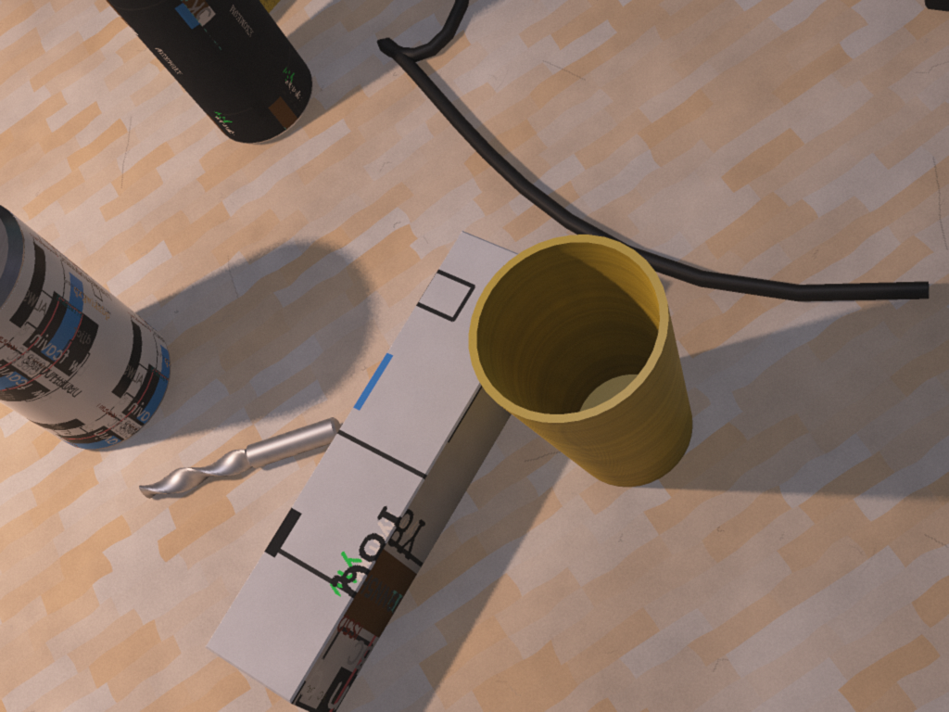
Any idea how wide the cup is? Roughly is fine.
About 7 cm
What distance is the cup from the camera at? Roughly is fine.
About 56 cm
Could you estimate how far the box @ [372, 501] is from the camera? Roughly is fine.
About 55 cm
